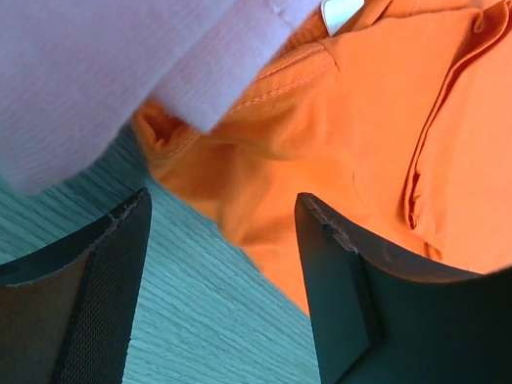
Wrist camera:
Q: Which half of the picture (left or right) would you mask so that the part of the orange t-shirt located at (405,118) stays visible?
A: Left.
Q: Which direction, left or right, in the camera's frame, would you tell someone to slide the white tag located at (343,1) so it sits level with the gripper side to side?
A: Left.
